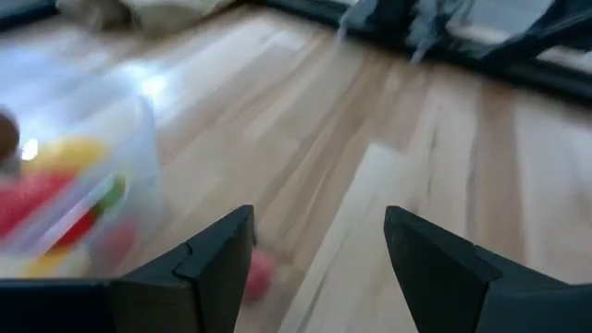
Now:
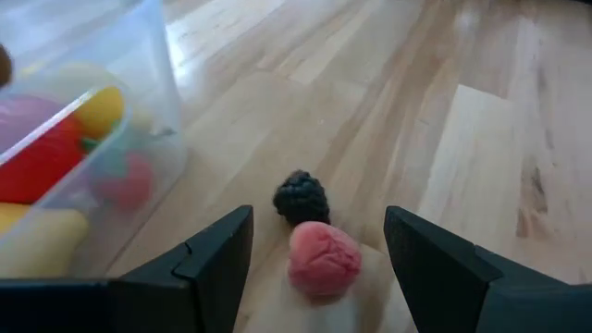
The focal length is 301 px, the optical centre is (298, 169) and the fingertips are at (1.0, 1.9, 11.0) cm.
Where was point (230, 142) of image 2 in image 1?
[190, 186]
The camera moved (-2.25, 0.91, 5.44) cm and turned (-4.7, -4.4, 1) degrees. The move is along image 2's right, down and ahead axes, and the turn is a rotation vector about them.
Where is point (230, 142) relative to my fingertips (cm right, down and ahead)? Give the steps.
Same point in image 1: (190, 186)
Lens distortion: small
Corrected for the turn = (190, 186) rotated by (4.7, 4.4, -1) degrees = (216, 163)
Shift in y = 163 − 142 = 21 px
Pixels from centre = 163 − 169 = -6 px
Depth = (focal length × move down − pixels from centre × move ahead) / shift = (301 × 0.91 − (-6) × 5.44) / 21 = (273.91 − (-32.64)) / 21 = 306.55 / 21 = 14.6 cm
Right of the camera = (x − centre x) × depth / focal length = (230 − 298) × 14.6 / 301 = -3.3 cm
Down from the camera = (y − centre y) × depth / focal length = (142 − 169) × 14.6 / 301 = -1.3 cm
From the fingertips = (right, down, depth) − fingertips = (-3.3, -1.3, 14.6) − (1.0, 1.9, 11.0) = (-4.3, -3.2, 3.6) cm
Would the fingertips close on that exact spot? no
